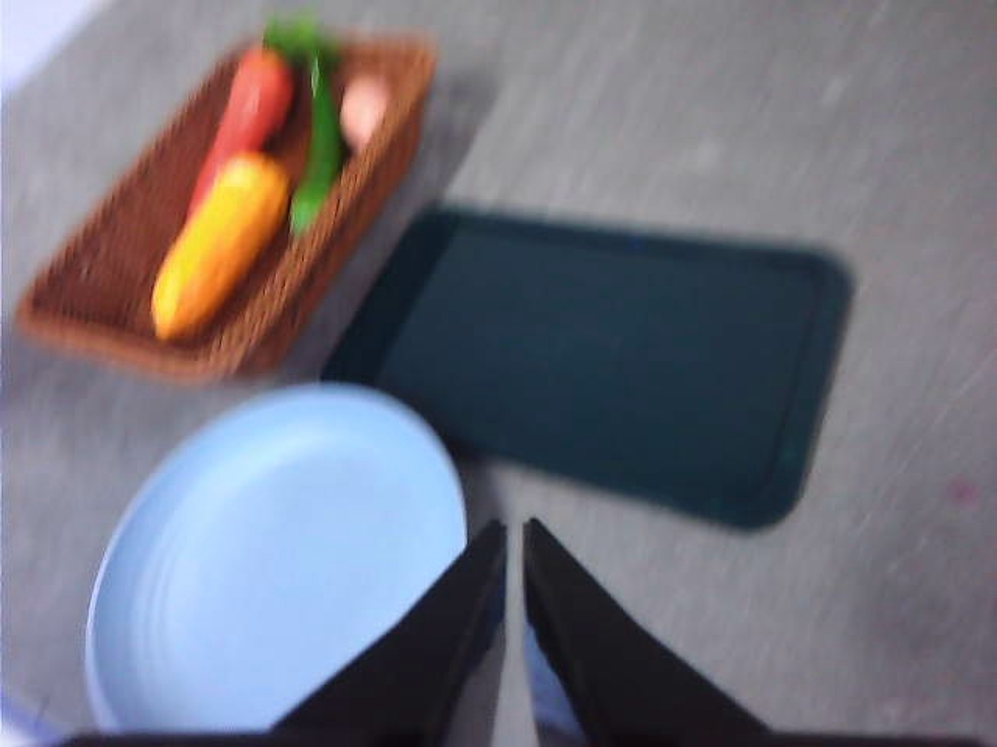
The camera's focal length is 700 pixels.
From the point of view of a person staring straight into this camera, is the corn toward their left or right? Answer in JSON.
Answer: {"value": "right"}
If the corn slid sideways at a constant speed, which way, right or left, would get it out of the photo later? Answer in JSON.
Answer: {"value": "right"}
